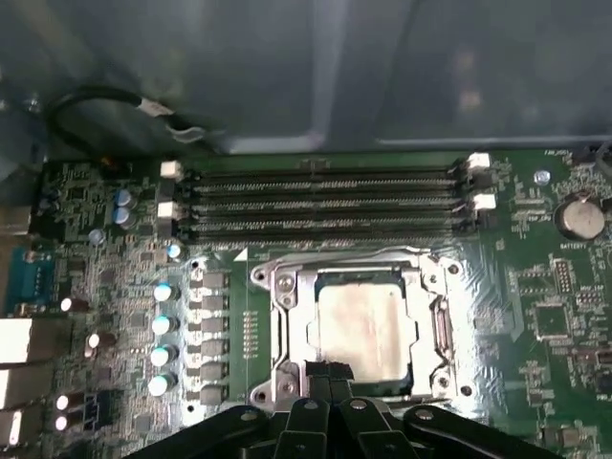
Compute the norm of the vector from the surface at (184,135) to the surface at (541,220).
18.4cm
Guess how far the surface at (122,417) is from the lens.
17.3cm
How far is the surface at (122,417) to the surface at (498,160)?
22.6cm
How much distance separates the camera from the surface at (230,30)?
12.0cm
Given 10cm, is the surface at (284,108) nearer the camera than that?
no
